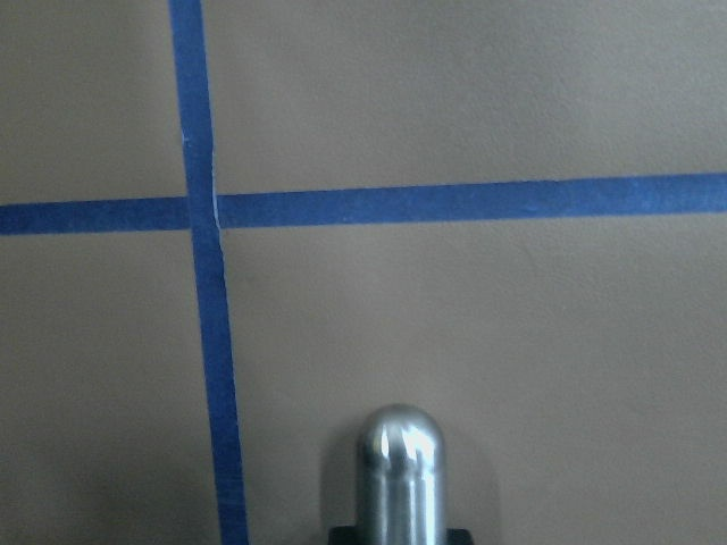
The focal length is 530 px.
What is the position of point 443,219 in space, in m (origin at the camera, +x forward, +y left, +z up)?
(0.144, -0.022, 0.015)

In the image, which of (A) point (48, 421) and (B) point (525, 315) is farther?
(A) point (48, 421)

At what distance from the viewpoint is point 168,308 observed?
163mm

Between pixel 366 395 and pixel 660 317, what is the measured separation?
3.26 inches

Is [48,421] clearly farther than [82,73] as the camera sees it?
Yes

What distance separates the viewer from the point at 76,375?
6.83 inches

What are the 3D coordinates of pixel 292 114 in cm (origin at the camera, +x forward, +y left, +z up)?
(14.7, 2.0, 4.5)

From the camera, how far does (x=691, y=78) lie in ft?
0.420

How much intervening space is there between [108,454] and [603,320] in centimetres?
16.1

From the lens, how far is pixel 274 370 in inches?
6.32

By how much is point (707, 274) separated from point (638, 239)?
0.019 metres

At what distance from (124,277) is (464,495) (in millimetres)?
123

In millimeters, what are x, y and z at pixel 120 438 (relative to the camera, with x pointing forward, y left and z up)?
(174, 80, -54)

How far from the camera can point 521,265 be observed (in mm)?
142

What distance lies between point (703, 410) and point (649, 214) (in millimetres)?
54

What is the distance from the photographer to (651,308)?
138mm

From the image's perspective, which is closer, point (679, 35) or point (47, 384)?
point (679, 35)

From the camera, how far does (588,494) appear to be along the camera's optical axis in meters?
0.148

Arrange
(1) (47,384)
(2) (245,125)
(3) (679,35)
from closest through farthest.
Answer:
(3) (679,35), (2) (245,125), (1) (47,384)

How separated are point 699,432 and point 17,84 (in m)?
0.220

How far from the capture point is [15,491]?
0.610ft

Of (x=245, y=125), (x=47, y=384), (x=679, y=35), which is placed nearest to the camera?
(x=679, y=35)

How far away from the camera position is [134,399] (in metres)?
0.171
